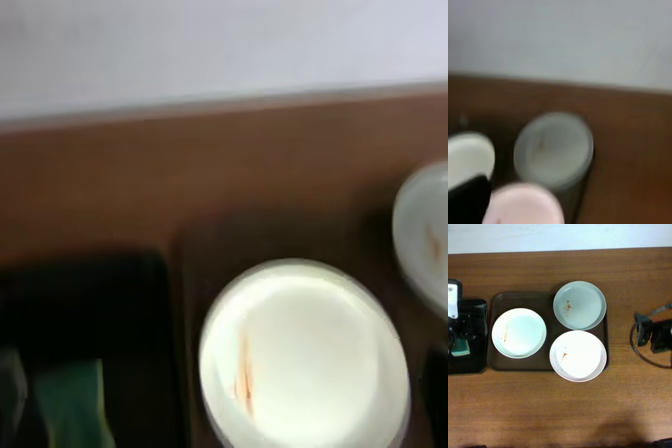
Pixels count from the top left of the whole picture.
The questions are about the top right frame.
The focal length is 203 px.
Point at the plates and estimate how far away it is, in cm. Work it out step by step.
Location: (554, 149)
Opposite edges: (518, 137), (591, 162)
Apparent size = sqrt((591 - 518)^2 + (162 - 137)^2) = 77 px
Real size: about 18.9 cm
Distance = focal length * real size / apparent size = 203 * 18.9 / 77 = 49.8 cm
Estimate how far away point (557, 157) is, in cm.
48.0
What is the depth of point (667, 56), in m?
0.530
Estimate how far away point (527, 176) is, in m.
0.451
